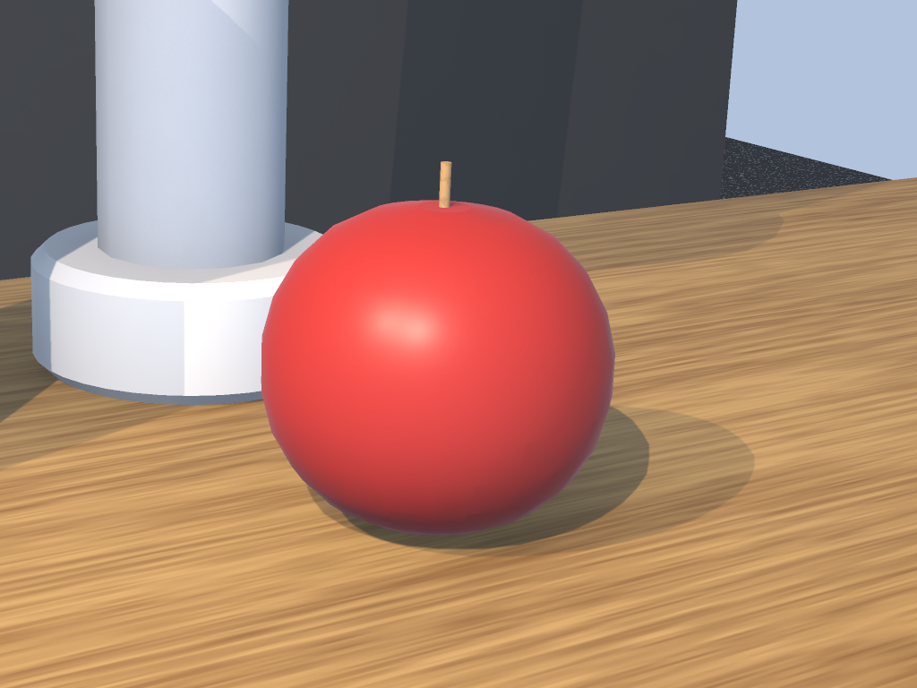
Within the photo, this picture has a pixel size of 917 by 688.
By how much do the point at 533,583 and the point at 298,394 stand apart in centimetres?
6.6

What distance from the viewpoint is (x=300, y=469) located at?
0.413 m

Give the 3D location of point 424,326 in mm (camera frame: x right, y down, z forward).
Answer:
(-7, -4, 386)

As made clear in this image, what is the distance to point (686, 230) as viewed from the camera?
0.742 m

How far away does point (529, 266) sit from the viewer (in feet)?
1.309

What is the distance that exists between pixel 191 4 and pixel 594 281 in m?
0.216

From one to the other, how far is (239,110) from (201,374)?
0.073 m

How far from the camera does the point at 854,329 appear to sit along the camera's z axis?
2.009 ft

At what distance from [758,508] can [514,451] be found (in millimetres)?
87

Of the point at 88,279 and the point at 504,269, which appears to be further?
the point at 88,279

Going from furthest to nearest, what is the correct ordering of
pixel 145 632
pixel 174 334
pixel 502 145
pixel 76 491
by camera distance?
pixel 502 145
pixel 174 334
pixel 76 491
pixel 145 632

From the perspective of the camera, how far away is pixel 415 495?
1.301 ft

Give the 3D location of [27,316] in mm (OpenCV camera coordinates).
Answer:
(-138, -9, 583)

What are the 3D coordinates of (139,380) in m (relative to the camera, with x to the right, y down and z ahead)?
(-0.088, 0.010, 0.502)

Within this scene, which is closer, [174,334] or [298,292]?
[298,292]

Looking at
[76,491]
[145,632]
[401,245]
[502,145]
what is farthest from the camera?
[502,145]

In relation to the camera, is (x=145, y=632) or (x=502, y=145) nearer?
(x=145, y=632)

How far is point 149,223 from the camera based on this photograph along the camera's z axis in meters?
0.510

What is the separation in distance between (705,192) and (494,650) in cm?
68.4

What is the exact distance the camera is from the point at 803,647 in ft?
1.241

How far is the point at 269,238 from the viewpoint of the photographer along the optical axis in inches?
20.67

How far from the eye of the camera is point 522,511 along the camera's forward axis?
1.349 feet

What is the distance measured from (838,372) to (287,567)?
8.91 inches
